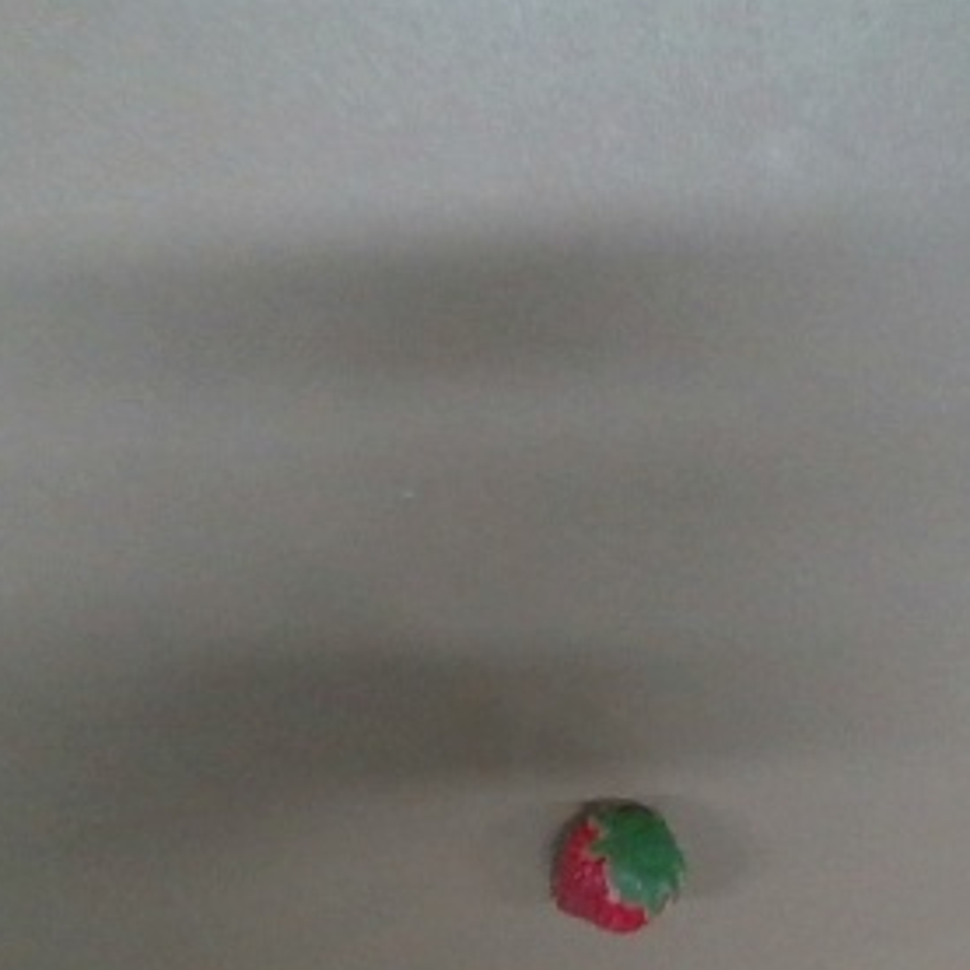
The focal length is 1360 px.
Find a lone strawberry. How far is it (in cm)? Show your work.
Pixel: (618, 870)
Opposite edges: (551, 866), (684, 866)
Apparent size = 684 − 551 = 133 px
Real size ≈ 3.5 cm
Depth = focal length × real size ÷ apparent size = 1360 × 3.5 ÷ 133 = 35.8 cm
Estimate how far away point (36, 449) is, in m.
0.330
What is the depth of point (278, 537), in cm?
33.9
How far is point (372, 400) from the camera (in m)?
0.327
